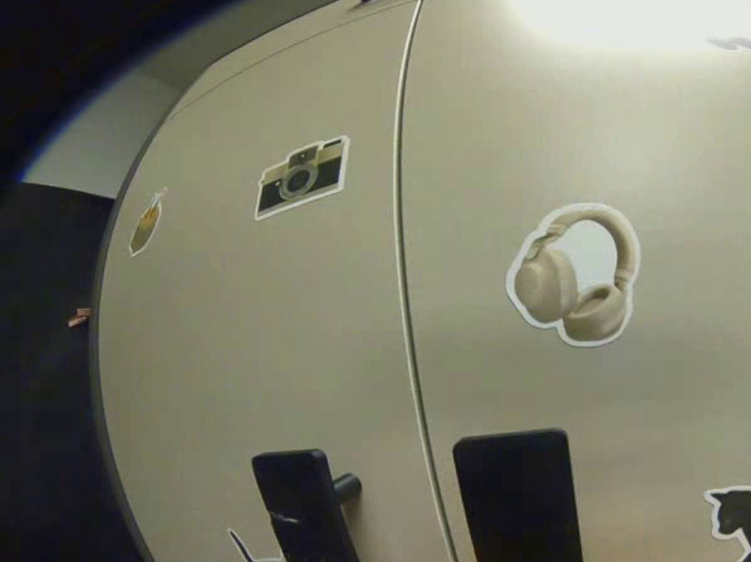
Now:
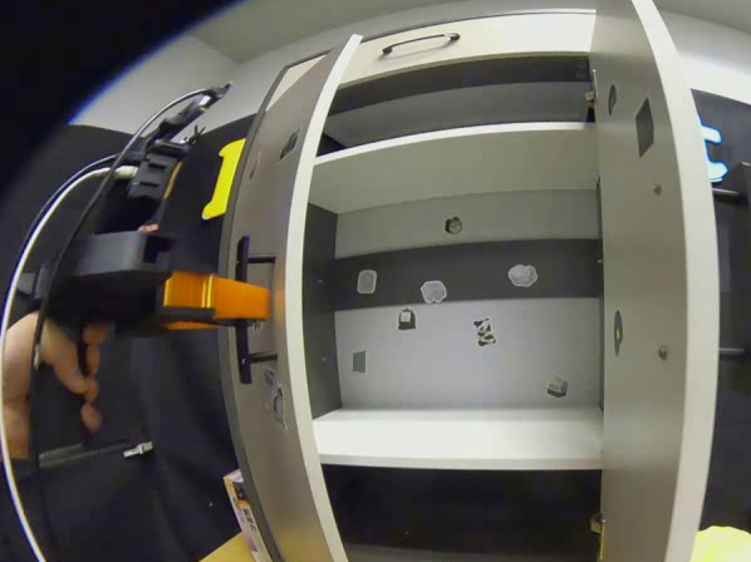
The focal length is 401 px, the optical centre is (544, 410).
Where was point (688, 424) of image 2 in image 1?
moved
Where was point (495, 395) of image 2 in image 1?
hidden
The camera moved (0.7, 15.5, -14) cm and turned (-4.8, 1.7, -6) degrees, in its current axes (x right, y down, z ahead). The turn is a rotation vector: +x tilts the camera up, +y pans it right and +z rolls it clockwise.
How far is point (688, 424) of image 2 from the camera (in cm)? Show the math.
In image 1: it moved, so can't triangulate
Estimated depth ≈ 16.6 cm
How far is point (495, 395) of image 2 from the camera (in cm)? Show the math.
In image 1: hidden, so can't triangulate
Estimated depth ≈ 70.2 cm
